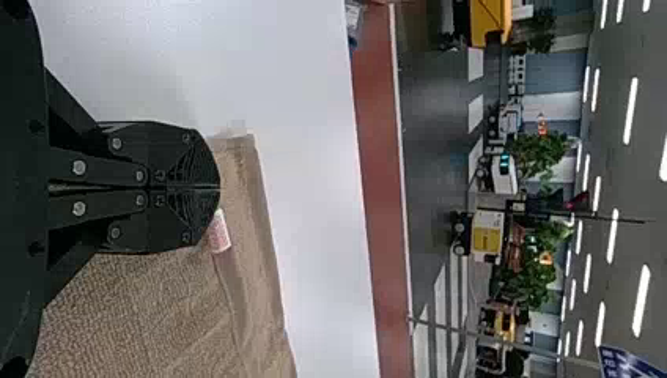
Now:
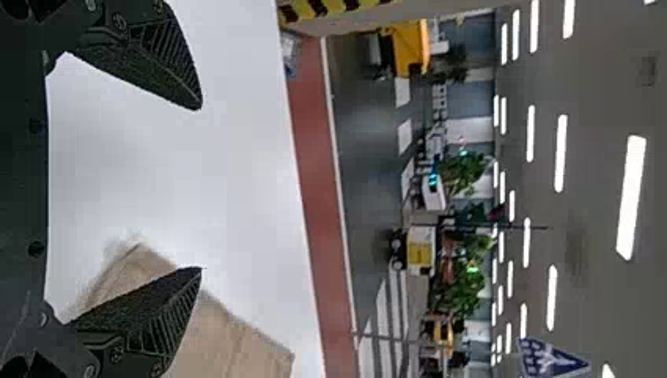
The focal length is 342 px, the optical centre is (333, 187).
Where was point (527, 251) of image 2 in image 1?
[612, 245]
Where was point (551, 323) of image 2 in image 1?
[637, 329]
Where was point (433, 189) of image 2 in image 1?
[504, 171]
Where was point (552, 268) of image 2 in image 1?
[645, 268]
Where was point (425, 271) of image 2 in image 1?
[490, 259]
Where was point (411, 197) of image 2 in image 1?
[478, 179]
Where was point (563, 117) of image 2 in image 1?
out of view
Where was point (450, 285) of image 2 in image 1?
[516, 273]
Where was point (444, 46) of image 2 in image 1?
[529, 10]
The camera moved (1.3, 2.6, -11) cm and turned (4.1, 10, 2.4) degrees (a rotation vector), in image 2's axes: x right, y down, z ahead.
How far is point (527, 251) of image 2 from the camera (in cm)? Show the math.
Same point in image 1: (612, 245)
Lens distortion: small
With the camera's turn undone = (612, 245) rotated by (-4.1, -10, -2.4) degrees = (529, 253)
Shift in x = 529 − 527 = 2 px, too small to triangulate
Estimated depth ≈ 783.8 cm
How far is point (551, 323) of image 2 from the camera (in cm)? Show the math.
Same point in image 1: (637, 329)
Lens distortion: small
With the camera's turn undone = (637, 329) rotated by (-4.1, -10, -2.4) degrees = (556, 328)
Shift in x = 556 − 551 = 5 px, too small to triangulate
Estimated depth ≈ 613.0 cm
